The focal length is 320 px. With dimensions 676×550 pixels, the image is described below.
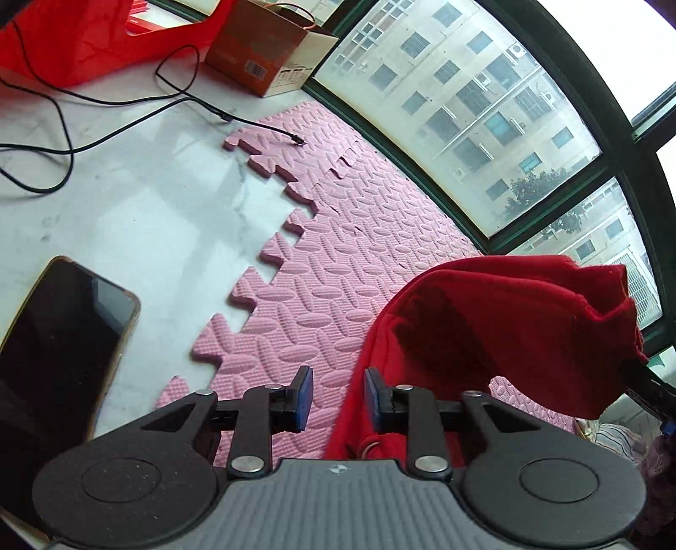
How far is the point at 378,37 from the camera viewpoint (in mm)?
481

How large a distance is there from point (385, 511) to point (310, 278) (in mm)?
246

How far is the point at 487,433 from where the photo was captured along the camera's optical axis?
6.7 cm

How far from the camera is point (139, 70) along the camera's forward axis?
285mm

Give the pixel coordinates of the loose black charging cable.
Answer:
[185,98]

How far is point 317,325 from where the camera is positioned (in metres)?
0.261

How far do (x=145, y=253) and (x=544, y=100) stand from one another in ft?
2.397

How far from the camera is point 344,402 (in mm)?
229

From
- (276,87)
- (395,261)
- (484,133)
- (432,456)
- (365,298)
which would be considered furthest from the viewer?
(484,133)

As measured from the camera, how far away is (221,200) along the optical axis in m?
0.276

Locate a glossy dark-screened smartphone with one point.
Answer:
(64,338)

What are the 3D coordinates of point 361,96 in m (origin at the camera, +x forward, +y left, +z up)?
(0.583, -0.046, 0.440)

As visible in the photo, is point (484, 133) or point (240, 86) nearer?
point (240, 86)

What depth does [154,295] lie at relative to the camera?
0.192 m

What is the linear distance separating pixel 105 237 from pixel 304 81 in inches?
21.28

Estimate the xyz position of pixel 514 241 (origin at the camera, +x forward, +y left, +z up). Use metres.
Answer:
(0.649, -0.409, 0.132)

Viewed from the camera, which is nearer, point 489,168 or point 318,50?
point 318,50

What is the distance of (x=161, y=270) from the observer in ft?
0.669

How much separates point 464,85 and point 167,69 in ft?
1.821
